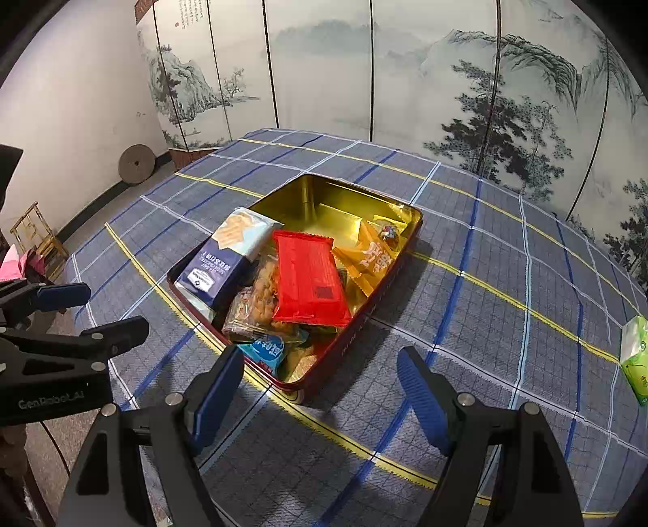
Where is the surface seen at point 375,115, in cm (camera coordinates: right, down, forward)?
(24.4, -71.3, 88.6)

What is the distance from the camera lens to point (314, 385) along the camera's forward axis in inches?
6.94

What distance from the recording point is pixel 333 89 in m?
0.86

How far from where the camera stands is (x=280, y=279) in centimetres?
19.5

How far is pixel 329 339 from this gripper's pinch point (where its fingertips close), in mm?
91

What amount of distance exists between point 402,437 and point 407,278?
16.4 cm

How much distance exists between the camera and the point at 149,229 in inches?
14.12

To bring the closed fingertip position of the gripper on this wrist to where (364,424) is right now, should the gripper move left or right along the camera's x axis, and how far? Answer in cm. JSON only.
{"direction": "right", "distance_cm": 3.4}

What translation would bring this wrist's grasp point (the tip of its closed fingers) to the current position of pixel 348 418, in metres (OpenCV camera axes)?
(0.021, 0.071, 0.043)

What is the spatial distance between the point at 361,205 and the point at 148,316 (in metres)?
0.30

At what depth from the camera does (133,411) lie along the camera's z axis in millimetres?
61

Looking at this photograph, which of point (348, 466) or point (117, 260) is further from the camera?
point (117, 260)

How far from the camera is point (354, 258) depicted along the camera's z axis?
227 mm

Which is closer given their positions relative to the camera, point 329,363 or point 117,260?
point 329,363

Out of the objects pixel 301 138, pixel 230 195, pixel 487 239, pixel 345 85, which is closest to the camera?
pixel 487 239

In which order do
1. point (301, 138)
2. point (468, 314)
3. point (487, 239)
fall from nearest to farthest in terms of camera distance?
point (468, 314), point (487, 239), point (301, 138)

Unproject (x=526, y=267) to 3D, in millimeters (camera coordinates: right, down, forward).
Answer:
(293, -18, 262)

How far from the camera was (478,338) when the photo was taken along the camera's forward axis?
206mm

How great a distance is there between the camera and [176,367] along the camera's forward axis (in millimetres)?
203

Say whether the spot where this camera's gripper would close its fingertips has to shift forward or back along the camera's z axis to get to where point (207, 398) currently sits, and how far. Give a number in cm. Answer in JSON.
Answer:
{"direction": "back", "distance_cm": 5.7}

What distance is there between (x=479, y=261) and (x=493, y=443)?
27.6 cm

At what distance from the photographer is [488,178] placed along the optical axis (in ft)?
2.48

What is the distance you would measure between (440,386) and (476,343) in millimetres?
165

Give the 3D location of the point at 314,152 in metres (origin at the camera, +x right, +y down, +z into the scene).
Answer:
(-0.012, -0.289, 0.511)

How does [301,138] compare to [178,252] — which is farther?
[301,138]

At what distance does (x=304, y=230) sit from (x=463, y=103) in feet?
2.76

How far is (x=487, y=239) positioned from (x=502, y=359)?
0.19 meters
